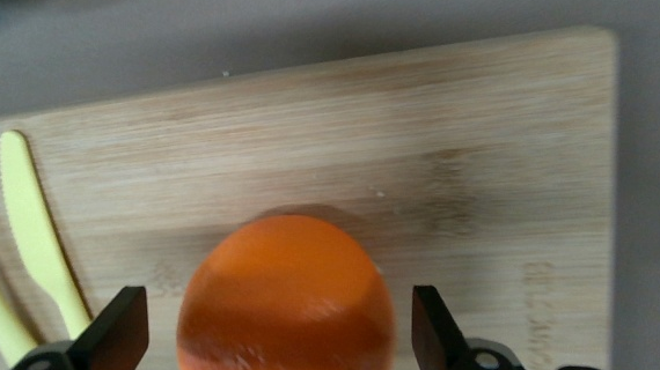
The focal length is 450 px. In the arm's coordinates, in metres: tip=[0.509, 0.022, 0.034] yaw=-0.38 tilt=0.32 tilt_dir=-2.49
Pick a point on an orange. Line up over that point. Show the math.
Orange: at (281, 308)
Where the gripper would land: (281, 295)
Gap right in the image ≈ 0.006 m
Gap up in the image ≈ 0.017 m (as if seen from straight overhead; perspective puts the point's pixel below the landing spot)
Image right, in the arm's axes = (cos(yaw), sin(yaw)) = (cos(-0.38), sin(-0.38)) = (0.929, -0.371)
Image up, in the arm's axes = (-sin(yaw), cos(yaw)) = (0.371, 0.929)
Move = gap right × image right + gap up × image up = 0.006 × (0.929, -0.371) + 0.017 × (0.371, 0.929) = (0.012, 0.014) m
Target = tip + move = (0.509, 0.022) + (0.012, 0.014) = (0.521, 0.036) m
Length of the move = √(0.012² + 0.014²) = 0.018 m
Lined up before moving (within 0.02 m)? 0.018 < 0.02, so yes
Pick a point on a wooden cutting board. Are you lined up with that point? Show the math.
Wooden cutting board: at (397, 145)
Where the gripper would land: (281, 295)
Gap right in the image ≈ 0.040 m
Gap up in the image ≈ 0.051 m
Image right, in the arm's axes = (cos(yaw), sin(yaw)) = (cos(-0.38), sin(-0.38)) = (0.929, -0.371)
Image up, in the arm's axes = (-sin(yaw), cos(yaw)) = (0.371, 0.929)
Move = gap right × image right + gap up × image up = 0.040 × (0.929, -0.371) + 0.051 × (0.371, 0.929) = (0.056, 0.033) m
Target = tip + move = (0.509, 0.022) + (0.056, 0.033) = (0.565, 0.055) m
Length of the move = √(0.056² + 0.033²) = 0.065 m
Lined up (within 0.02 m)? 0.065 ≥ 0.02, so no
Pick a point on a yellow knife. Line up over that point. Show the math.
Yellow knife: at (39, 237)
Where the gripper would land: (281, 295)
Gap right in the image ≈ -0.114 m
Gap up in the image ≈ 0.002 m
Image right, in the arm's axes = (cos(yaw), sin(yaw)) = (cos(-0.38), sin(-0.38)) = (0.929, -0.371)
Image up, in the arm's axes = (-sin(yaw), cos(yaw)) = (0.371, 0.929)
Move = gap right × image right + gap up × image up = -0.114 × (0.929, -0.371) + 0.002 × (0.371, 0.929) = (-0.105, 0.044) m
Target = tip + move = (0.509, 0.022) + (-0.105, 0.044) = (0.404, 0.066) m
Length of the move = √((-0.105)² + 0.044²) = 0.114 m
Lined up before moving (within 0.02 m)? 0.114 ≥ 0.02, so no
